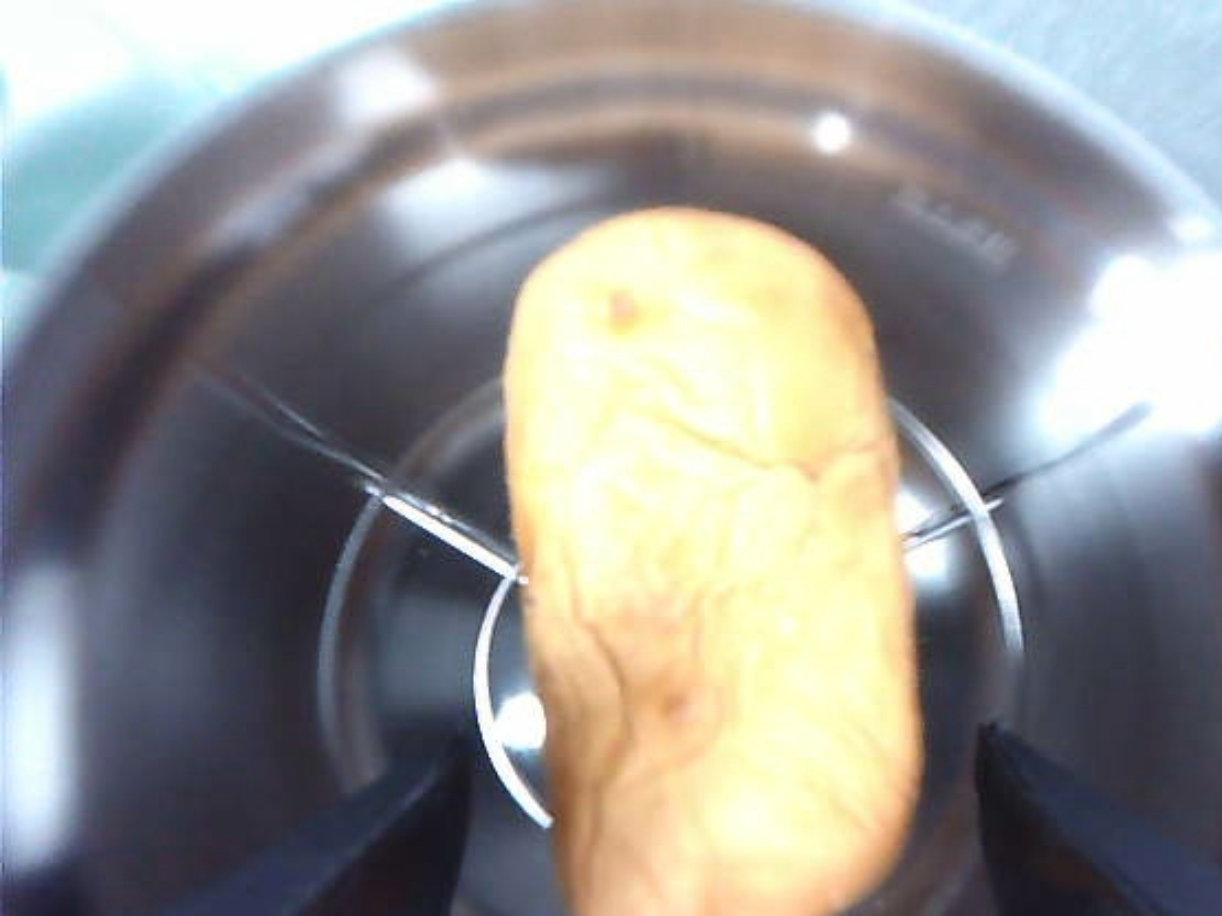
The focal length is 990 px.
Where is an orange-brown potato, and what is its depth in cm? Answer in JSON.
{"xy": [710, 582], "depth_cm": 10.7}
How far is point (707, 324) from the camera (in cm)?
11.2
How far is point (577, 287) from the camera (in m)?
0.12
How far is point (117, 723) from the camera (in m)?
0.15
